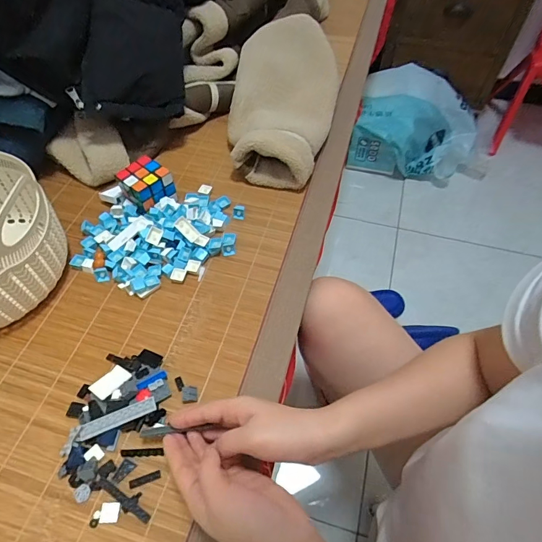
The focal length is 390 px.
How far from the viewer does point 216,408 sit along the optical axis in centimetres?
36.6

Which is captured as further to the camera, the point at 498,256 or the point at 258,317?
the point at 498,256

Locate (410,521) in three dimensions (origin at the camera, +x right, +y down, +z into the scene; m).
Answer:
(0.139, 0.250, 0.386)

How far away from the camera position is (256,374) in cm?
46.2

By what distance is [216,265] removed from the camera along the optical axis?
0.55 metres

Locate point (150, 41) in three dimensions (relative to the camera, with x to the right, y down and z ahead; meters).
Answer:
(-0.200, -0.381, 0.640)

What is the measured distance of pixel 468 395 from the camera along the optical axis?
1.228ft

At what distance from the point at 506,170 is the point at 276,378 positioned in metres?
1.34

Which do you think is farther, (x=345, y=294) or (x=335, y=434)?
(x=345, y=294)

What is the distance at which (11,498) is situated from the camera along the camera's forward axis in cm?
39.0

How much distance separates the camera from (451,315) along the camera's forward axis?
42.54 inches

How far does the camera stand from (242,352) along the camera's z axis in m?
0.48

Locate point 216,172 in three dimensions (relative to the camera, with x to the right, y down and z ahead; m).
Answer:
(-0.094, -0.170, 0.665)

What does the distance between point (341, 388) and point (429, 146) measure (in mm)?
1157

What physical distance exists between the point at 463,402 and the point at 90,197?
595 mm

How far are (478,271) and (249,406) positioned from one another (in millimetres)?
1014

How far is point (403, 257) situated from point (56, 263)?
95.2 centimetres

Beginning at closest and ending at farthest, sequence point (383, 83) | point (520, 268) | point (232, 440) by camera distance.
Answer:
point (232, 440)
point (520, 268)
point (383, 83)

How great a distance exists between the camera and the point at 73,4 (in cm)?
56.1

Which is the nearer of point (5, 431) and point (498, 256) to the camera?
point (5, 431)

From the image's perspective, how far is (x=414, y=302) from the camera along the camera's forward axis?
1.10 meters

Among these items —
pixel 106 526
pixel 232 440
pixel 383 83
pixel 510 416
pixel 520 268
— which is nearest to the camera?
pixel 510 416

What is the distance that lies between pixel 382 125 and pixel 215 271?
3.107 ft
